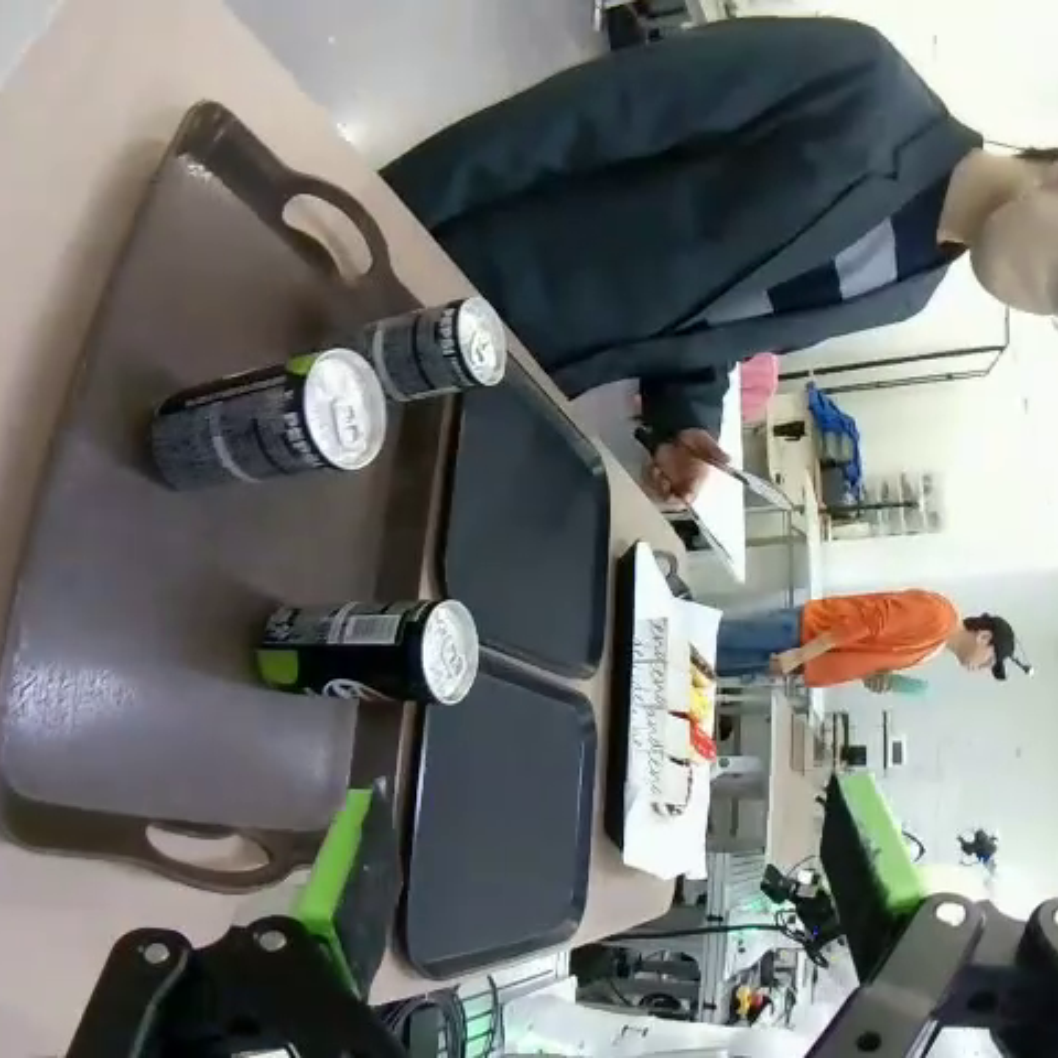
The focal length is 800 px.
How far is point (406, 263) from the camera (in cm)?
58.3
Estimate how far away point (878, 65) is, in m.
0.609
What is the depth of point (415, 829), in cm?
53.3
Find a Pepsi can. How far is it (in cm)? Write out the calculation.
Location: (373, 649)
Opposite edges: (368, 607), (368, 693)
Size in the image = 693 − 607 = 86 px
Real size ≈ 4.3 cm
Distance = focal length × real size ÷ size in the image = 800 × 4.3 ÷ 86 = 40.0 cm
